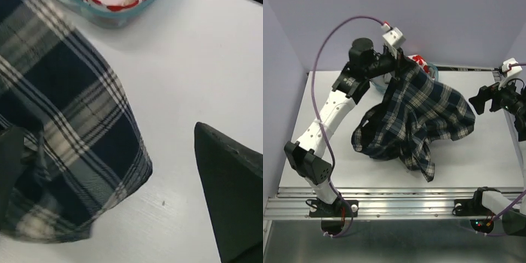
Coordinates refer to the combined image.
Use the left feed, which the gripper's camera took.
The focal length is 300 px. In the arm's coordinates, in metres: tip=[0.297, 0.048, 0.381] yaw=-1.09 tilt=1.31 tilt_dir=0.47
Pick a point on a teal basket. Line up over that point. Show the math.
Teal basket: at (131, 14)
Going straight down, the gripper lands at: (107, 199)
Offset right in the image ≈ 0.038 m
Offset up in the image ≈ 0.283 m
Image right, in the arm's axes = (cos(yaw), sin(yaw)) = (cos(-1.09), sin(-1.09)) = (0.462, -0.887)
Image up, in the arm's axes = (-sin(yaw), cos(yaw)) = (0.887, 0.462)
Move = offset right · image right + offset up · image up = 0.038 · (0.462, -0.887) + 0.283 · (0.887, 0.462) = (0.269, 0.097) m
Goal = tip + move = (0.297, 0.048) + (0.269, 0.097) = (0.566, 0.145) m
Distance to move = √(0.269² + 0.097²) = 0.286 m
Already lined up (within 0.02 m)? 0.286 ≥ 0.02, so no
